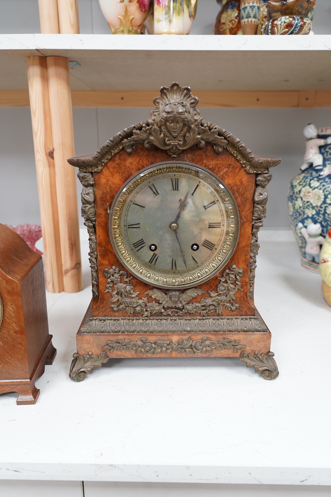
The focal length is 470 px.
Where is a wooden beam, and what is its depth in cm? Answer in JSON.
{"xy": [44, 171], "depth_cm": 91.6}
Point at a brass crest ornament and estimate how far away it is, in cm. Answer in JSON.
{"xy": [175, 124], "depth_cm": 63.9}
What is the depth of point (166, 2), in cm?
82.1
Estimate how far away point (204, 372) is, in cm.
72.1
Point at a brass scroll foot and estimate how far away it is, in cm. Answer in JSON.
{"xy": [86, 364], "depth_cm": 70.3}
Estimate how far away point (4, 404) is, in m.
0.65
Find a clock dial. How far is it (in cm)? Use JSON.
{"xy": [174, 225], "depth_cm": 68.6}
